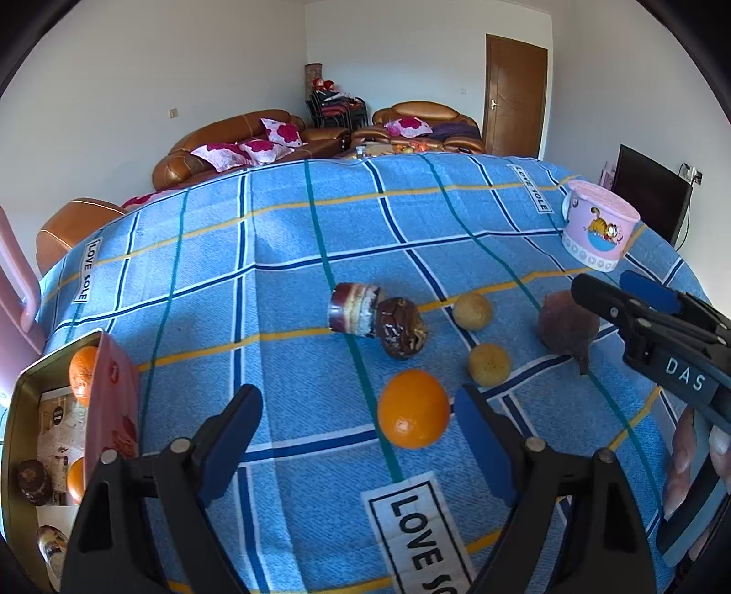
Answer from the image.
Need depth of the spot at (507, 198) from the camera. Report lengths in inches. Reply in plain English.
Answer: About 12.1 inches.
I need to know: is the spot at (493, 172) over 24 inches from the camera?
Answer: No
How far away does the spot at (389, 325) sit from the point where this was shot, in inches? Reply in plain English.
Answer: Depth: 6.1 inches.
